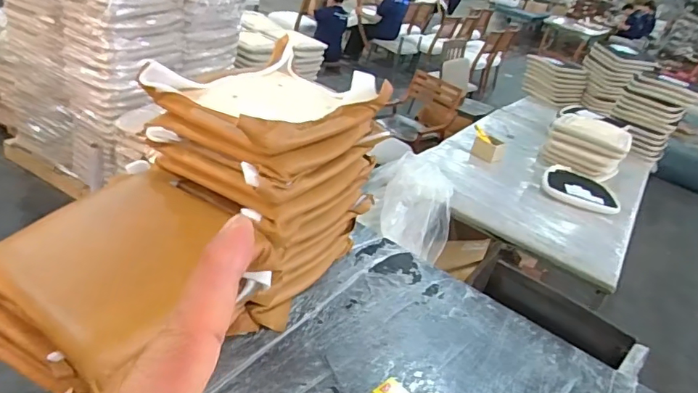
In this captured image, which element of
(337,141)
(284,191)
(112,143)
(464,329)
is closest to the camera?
(284,191)

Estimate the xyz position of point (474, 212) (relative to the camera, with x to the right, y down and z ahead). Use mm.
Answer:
(589, 73, 2376)

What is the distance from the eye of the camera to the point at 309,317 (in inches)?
56.95

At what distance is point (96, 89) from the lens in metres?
2.480

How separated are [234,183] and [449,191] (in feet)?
4.694

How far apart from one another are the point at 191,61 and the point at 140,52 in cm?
30.6

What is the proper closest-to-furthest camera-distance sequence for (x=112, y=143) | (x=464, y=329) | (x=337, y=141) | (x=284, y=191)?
(x=284, y=191) < (x=337, y=141) < (x=464, y=329) < (x=112, y=143)

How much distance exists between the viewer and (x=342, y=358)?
4.404 feet

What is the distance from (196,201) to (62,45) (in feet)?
5.578

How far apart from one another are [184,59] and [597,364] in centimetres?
236.7

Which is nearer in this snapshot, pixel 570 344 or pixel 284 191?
pixel 284 191

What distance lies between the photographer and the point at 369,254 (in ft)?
5.792

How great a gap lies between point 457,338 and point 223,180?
0.827m

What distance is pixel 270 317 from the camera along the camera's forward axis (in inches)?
55.24

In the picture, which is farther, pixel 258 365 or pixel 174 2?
pixel 174 2

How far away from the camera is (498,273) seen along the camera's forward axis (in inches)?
68.96

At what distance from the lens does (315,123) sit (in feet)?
4.136

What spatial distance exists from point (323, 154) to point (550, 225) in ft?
6.144

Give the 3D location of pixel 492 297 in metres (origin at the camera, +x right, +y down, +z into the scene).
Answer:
(0.498, 0.352, 1.765)

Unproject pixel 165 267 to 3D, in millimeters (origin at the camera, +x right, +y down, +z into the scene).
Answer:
(-384, 150, 1064)

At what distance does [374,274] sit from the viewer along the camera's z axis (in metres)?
1.677

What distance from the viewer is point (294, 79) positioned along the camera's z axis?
1.471 meters

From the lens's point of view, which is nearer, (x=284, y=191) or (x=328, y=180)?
(x=284, y=191)
